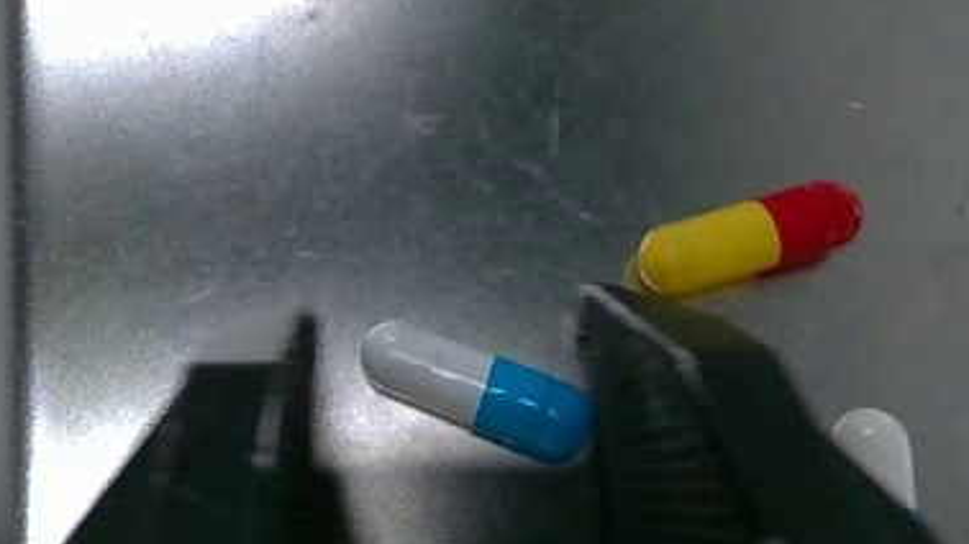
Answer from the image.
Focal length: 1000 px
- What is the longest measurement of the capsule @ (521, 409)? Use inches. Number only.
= 1.0
